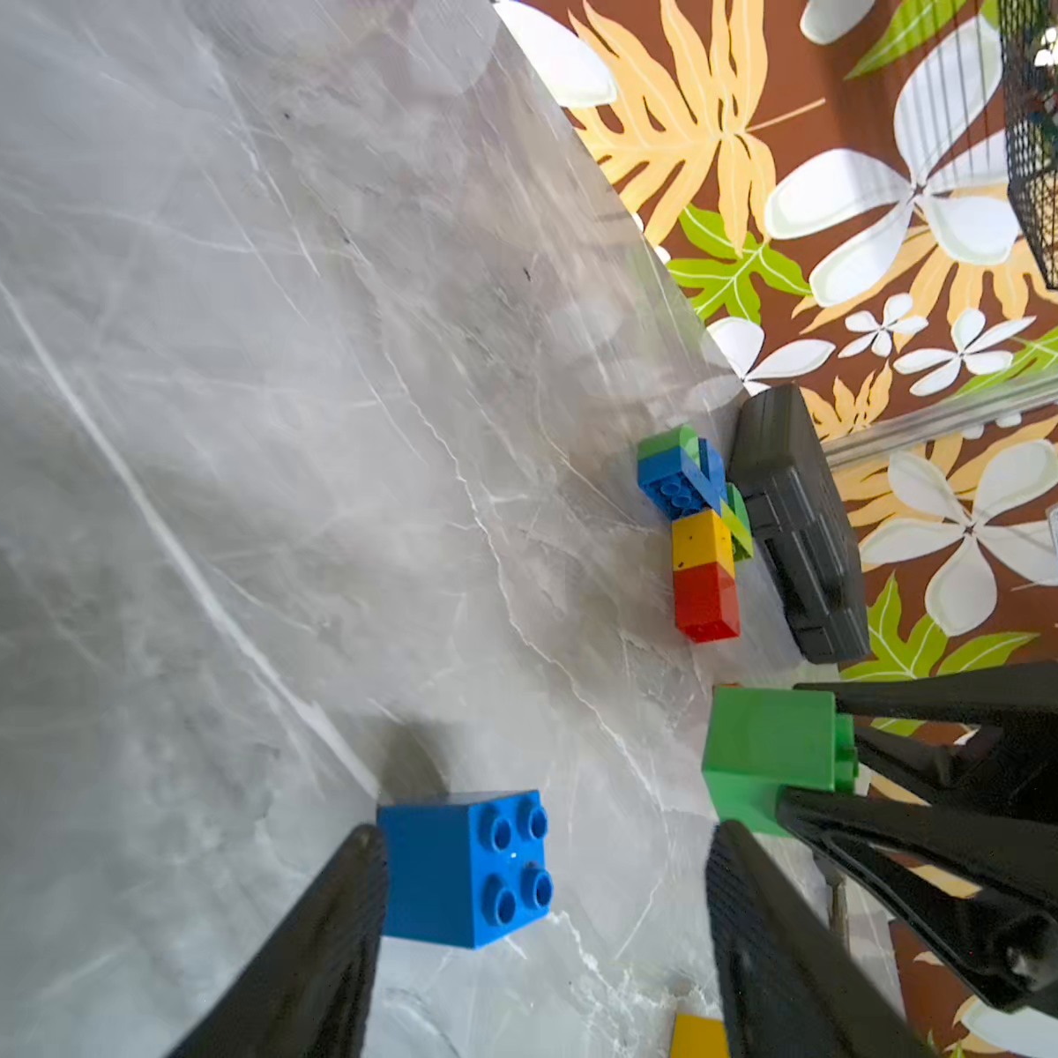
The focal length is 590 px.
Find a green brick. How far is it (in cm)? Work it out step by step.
Position in the image: (783, 740)
Edges: (704, 759), (855, 764)
Size in the image = √((855 − 704)² + (764 − 759)²) = 151 px
True size ≈ 4.4 cm
Depth = focal length × true size ÷ size in the image = 590 × 4.4 ÷ 151 = 17.2 cm
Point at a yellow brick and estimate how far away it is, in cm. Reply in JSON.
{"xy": [701, 531], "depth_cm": 40.8}
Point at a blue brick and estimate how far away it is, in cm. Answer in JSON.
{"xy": [465, 846], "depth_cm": 15.5}
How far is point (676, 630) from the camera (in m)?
0.387
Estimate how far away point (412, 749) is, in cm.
19.5
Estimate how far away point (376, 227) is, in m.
0.244
